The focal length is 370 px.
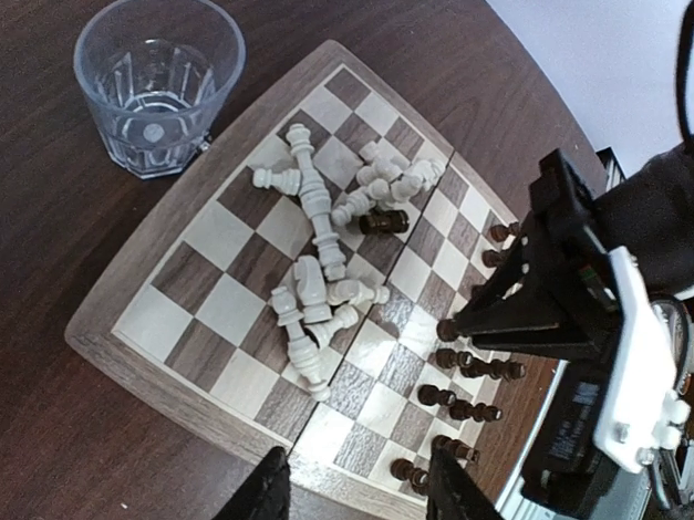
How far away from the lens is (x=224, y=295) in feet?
0.655

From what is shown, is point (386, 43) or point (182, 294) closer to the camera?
point (182, 294)

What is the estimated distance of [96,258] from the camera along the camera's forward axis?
190mm

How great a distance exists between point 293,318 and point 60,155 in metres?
0.185

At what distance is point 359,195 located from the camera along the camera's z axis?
237 mm

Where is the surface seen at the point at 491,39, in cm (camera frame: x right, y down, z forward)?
(20.5, -31.9, 44.6)

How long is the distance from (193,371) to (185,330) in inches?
0.88

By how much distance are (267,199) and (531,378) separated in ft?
1.036

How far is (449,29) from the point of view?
39.9 cm

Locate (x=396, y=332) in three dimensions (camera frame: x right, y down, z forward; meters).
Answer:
(0.034, 0.049, 0.247)

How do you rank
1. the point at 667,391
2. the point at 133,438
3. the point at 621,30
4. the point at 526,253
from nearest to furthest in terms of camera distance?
the point at 667,391 < the point at 526,253 < the point at 133,438 < the point at 621,30

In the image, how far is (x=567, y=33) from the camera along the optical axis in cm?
47.0

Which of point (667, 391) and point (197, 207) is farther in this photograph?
point (197, 207)

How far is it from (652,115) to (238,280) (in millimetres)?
711

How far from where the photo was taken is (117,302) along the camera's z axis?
6.76 inches

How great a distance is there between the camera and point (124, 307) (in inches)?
6.81

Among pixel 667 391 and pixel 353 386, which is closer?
pixel 667 391

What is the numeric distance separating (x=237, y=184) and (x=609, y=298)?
0.202 meters

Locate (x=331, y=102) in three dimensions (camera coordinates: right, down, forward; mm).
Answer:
(-12, -116, 259)

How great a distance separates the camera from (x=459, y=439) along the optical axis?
0.844ft

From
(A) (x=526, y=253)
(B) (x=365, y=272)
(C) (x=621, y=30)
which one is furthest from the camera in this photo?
(C) (x=621, y=30)

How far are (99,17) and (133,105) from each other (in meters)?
0.084

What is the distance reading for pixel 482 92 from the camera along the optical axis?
397 millimetres
